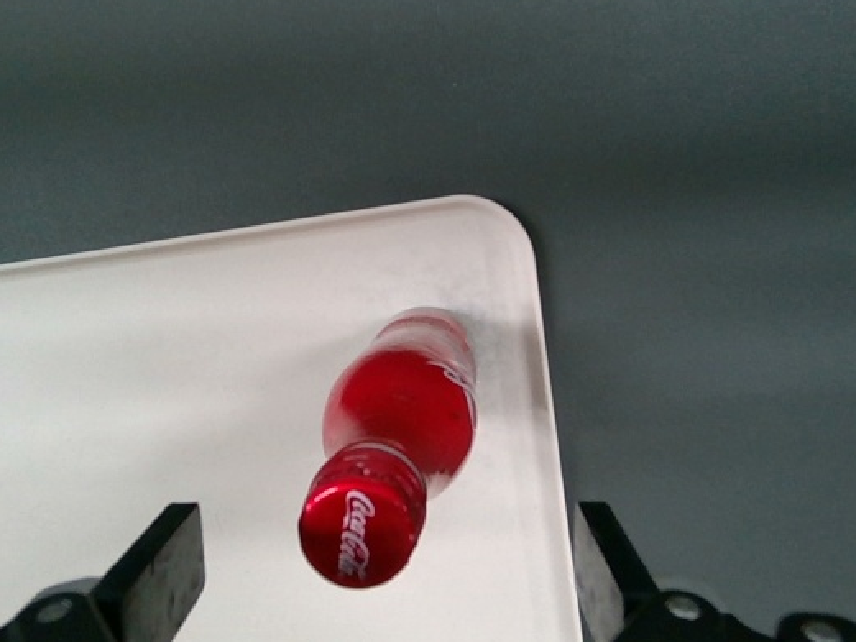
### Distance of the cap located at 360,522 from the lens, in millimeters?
Somewhere near 140 mm.

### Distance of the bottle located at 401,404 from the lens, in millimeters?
Somewhere near 186 mm.

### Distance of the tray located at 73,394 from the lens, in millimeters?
Somewhere near 332 mm.

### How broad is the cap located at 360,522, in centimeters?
2.7 cm wide.

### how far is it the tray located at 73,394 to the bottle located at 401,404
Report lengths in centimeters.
Approximately 23.1 cm.

